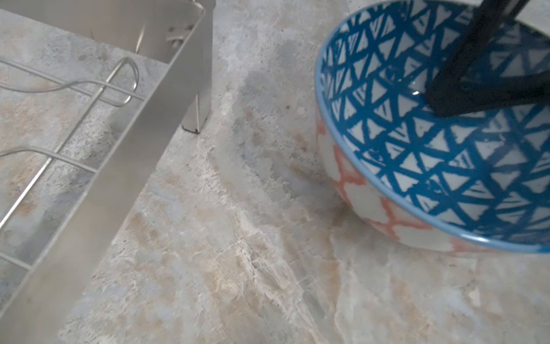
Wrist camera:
[INFO] the spot at [143, 264] or the spot at [530, 192] in front: spot at [143, 264]
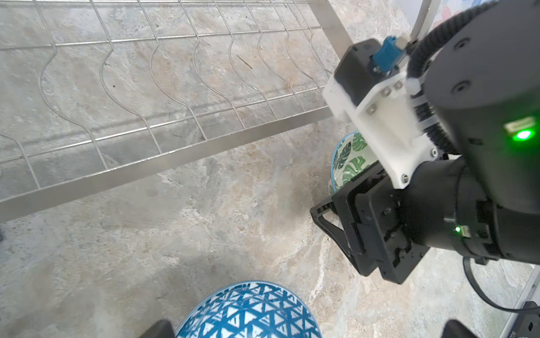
[INFO] the spot at [280, 134] or the spot at [534, 142] in front: spot at [534, 142]
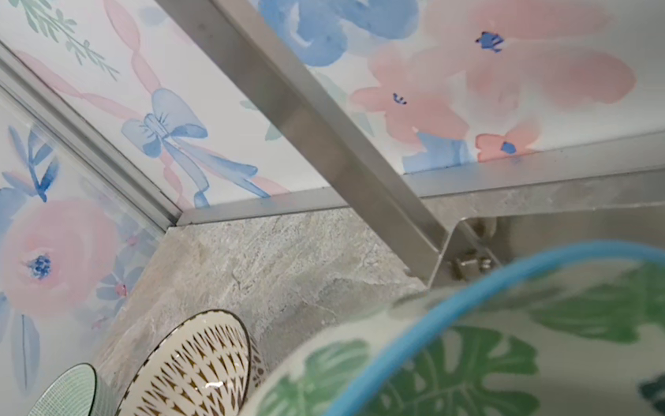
[INFO] the spot at [446, 252] or the spot at [128, 185] in front: spot at [446, 252]
